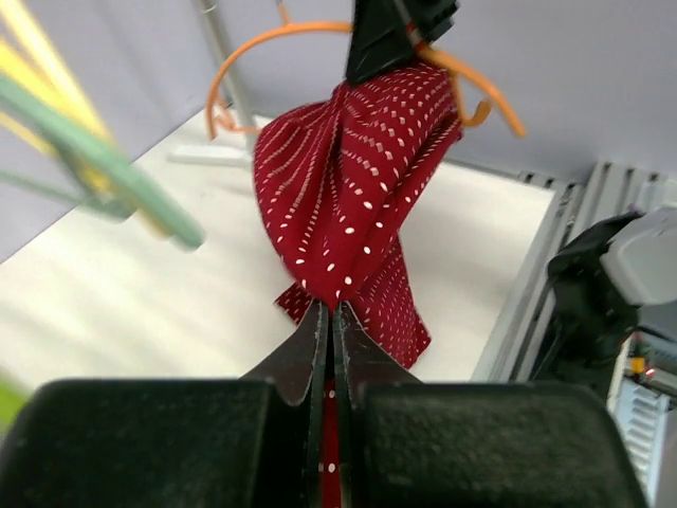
Query: How far off is the red polka-dot skirt at (354, 180) from the spot at pixel (579, 218)?
Result: The distance is about 47.6 centimetres.
Query: Is the spot at pixel (145, 51) nearer to the point the photo was taken from than the spot at pixel (519, 322)? Answer yes or no.
Result: No.
Query: Measure the straight-line distance from the spot at pixel (93, 345) to the spot at pixel (540, 214).
Result: Best guess: 61.7 centimetres.
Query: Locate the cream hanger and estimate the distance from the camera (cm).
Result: This photo doesn't show any cream hanger.
